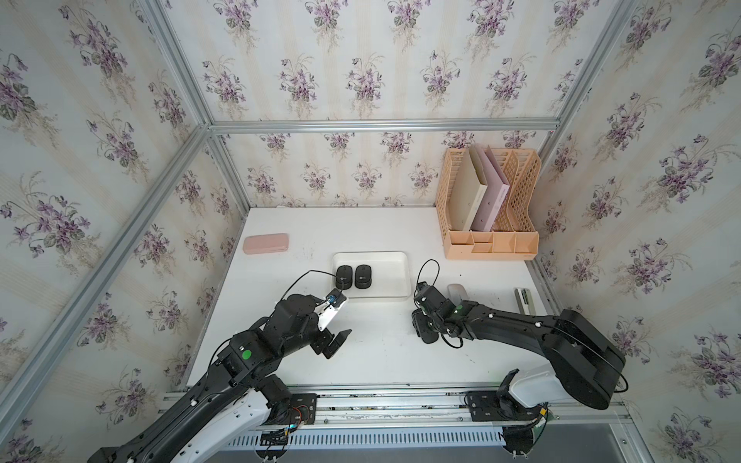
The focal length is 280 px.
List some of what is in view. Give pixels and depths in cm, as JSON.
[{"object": "black rounded wireless mouse", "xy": [362, 276], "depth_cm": 97.0}, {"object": "small black mouse with logo", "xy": [344, 276], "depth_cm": 97.9}, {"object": "pink rectangular case", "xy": [271, 243], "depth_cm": 107.9}, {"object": "beige folder", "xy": [468, 183], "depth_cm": 102.5}, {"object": "peach desk file organizer", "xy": [513, 235], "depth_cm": 102.4}, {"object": "pink folder", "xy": [498, 185], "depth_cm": 89.4}]
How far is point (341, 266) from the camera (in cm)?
101.8
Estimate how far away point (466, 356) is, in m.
0.840
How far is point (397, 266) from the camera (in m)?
1.034
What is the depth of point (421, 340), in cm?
85.8
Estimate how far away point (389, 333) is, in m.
0.877
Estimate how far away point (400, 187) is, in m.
1.211
